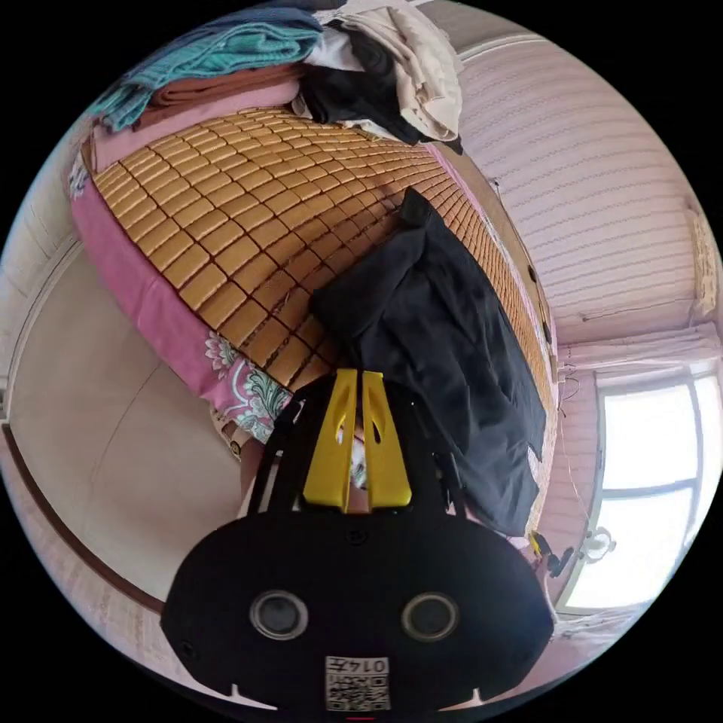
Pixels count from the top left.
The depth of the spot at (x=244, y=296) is 6.6 inches.
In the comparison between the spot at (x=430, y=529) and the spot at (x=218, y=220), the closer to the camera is the spot at (x=430, y=529).
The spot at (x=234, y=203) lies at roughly 6.3 inches from the camera.
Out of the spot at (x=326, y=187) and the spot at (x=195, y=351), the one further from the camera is the spot at (x=326, y=187).
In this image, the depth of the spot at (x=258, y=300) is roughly 6.9 inches.
